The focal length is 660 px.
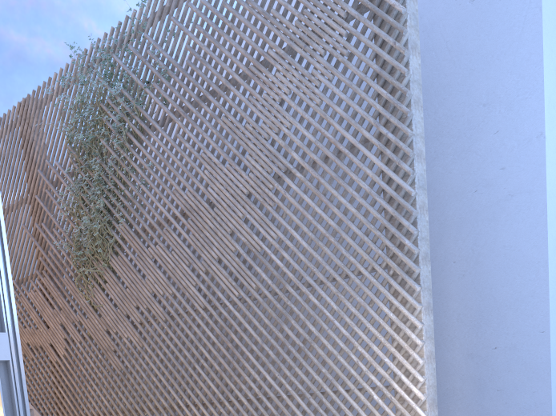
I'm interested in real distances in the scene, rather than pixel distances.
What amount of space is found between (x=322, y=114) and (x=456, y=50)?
4.14 ft

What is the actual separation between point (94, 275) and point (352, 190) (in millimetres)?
3194

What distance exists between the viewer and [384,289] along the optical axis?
436 centimetres

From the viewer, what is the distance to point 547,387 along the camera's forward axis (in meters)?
4.42

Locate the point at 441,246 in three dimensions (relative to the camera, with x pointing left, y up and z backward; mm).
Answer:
(-1251, -265, -5345)

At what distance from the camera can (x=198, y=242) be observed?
5.71 m

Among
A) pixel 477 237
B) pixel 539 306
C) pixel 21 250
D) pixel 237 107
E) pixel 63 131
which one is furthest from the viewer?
pixel 21 250

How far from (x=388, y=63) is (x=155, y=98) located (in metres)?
2.29

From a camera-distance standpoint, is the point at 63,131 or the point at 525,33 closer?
the point at 525,33

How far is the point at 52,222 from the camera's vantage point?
773 cm

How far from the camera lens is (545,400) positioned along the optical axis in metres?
4.41

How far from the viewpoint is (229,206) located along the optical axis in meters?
5.50

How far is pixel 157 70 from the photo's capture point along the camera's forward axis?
632 cm

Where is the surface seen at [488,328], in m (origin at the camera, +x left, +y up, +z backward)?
(-1.54, -0.80, -4.88)

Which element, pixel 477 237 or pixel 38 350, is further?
pixel 38 350

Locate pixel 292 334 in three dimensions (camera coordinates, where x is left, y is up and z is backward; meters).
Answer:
(-0.09, -0.85, -4.85)

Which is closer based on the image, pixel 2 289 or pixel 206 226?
pixel 2 289

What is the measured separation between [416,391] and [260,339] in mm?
1442

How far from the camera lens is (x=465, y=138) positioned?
5.36m

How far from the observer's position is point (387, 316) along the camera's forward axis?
4371 millimetres

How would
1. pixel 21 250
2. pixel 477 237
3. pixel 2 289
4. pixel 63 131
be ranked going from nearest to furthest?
pixel 2 289, pixel 477 237, pixel 63 131, pixel 21 250

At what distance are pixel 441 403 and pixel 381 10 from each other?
261 cm

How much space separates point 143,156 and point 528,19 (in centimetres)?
318
